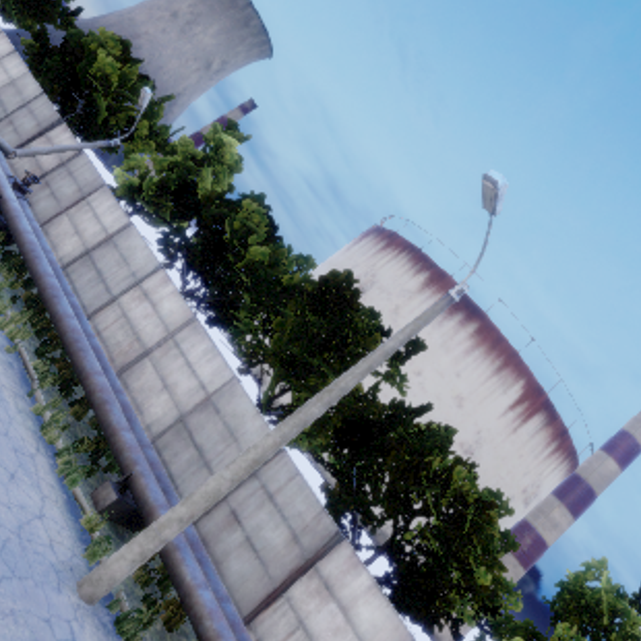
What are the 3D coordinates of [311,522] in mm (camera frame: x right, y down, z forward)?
(-61, 4792, 17254)

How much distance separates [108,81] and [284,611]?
98.3ft

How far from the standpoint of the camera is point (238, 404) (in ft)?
64.7

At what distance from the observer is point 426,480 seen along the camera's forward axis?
20174 mm

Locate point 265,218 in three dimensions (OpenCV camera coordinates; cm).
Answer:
(-216, -457, 2857)

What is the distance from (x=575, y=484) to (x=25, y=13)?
67.4 metres

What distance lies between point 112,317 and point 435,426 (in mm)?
11322

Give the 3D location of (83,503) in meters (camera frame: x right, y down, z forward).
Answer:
(-4.80, 3.67, 15.39)

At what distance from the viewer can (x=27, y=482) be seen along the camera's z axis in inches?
552

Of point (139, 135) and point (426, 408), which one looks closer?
point (426, 408)

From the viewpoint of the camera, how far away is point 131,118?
3647 cm

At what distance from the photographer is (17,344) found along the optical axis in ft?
60.8

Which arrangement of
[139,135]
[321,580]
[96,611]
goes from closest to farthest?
1. [96,611]
2. [321,580]
3. [139,135]

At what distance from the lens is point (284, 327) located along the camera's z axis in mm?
22279

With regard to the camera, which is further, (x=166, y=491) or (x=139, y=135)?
(x=139, y=135)

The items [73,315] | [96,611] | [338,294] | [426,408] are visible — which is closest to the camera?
[96,611]

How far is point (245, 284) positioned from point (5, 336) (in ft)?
37.0

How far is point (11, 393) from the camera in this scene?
16180 mm

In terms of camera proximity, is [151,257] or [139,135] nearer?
[151,257]

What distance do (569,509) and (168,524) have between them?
67596 millimetres

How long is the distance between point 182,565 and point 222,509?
12.0 feet

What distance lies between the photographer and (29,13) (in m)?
47.3

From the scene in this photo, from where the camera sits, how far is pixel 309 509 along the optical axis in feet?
57.1
